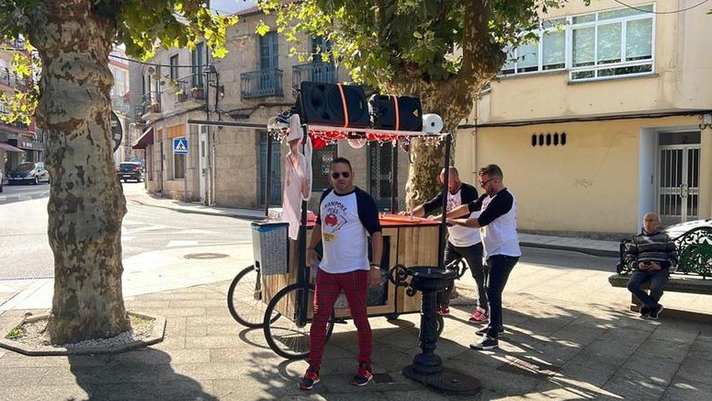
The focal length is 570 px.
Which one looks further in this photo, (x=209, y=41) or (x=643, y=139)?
(x=643, y=139)

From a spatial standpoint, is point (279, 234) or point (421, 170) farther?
point (421, 170)

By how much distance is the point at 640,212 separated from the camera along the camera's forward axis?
588 inches

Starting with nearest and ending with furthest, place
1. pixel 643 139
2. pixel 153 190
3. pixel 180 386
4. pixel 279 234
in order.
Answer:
pixel 180 386, pixel 279 234, pixel 643 139, pixel 153 190

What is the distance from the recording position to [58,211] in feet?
17.5

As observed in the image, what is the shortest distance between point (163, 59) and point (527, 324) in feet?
88.7

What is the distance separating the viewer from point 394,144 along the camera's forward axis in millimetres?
6934

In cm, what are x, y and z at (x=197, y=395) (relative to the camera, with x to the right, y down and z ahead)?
(-119, 146, 430)

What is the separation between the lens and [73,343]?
5308mm

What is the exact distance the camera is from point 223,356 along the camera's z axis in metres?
5.21

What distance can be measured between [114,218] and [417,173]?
164 inches

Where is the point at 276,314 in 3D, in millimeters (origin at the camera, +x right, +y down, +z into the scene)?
(-790, 1122, 5654)

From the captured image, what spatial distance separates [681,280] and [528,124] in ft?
32.5

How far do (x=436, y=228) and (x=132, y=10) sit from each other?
379cm

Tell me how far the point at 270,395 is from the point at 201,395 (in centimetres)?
52

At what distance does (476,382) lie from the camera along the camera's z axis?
15.3 ft

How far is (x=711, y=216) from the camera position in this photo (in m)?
13.8

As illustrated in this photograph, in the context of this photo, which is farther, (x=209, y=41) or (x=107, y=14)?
(x=209, y=41)

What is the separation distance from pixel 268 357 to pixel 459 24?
5699 mm

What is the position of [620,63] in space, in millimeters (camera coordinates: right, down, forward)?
(6744, -3501, 14535)

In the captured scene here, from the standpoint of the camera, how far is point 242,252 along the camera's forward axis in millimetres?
11999

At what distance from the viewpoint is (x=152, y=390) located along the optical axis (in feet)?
14.3

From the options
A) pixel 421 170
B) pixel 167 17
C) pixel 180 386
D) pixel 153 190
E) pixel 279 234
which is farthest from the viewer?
pixel 153 190
